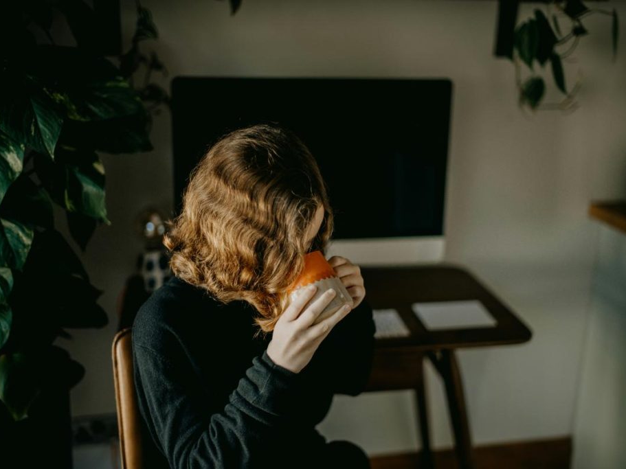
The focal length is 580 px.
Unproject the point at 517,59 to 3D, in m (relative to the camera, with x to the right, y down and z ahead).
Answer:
(0.61, -0.52, 1.72)

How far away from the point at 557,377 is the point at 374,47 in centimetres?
137

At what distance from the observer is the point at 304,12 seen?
5.23 ft

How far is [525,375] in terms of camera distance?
2.10 metres

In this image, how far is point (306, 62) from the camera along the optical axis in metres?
1.63

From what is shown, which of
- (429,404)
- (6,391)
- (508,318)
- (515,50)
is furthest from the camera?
(429,404)

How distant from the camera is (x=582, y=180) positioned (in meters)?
1.89

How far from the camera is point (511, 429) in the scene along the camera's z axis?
2160 millimetres

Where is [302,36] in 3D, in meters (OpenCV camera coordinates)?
(-0.03, -0.56, 1.61)

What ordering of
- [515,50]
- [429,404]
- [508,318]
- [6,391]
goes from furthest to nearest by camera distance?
1. [429,404]
2. [515,50]
3. [508,318]
4. [6,391]

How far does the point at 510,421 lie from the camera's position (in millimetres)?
2148

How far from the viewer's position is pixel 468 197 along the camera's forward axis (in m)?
1.84

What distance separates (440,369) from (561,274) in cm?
70

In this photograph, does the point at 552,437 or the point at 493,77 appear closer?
the point at 493,77

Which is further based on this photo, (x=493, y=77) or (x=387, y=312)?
(x=493, y=77)

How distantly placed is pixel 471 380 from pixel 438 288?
0.61 metres

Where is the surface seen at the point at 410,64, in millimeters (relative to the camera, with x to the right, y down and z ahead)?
(286, -498, 1691)

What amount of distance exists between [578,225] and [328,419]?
1.08 metres

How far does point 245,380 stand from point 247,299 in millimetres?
131

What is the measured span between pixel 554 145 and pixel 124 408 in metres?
1.50

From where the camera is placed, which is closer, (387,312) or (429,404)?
(387,312)

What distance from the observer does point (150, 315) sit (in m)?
0.93

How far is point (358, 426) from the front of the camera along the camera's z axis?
2041 millimetres
